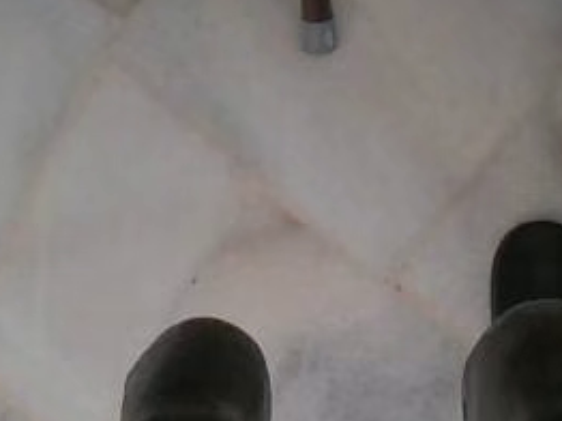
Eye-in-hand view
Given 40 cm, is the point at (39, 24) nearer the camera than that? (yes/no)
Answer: No
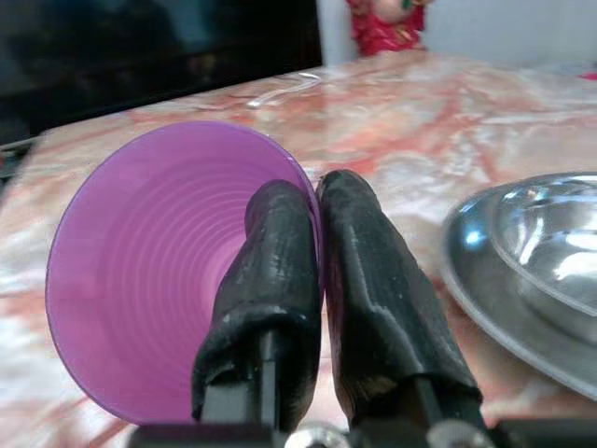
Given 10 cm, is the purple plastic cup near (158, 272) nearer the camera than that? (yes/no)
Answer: No
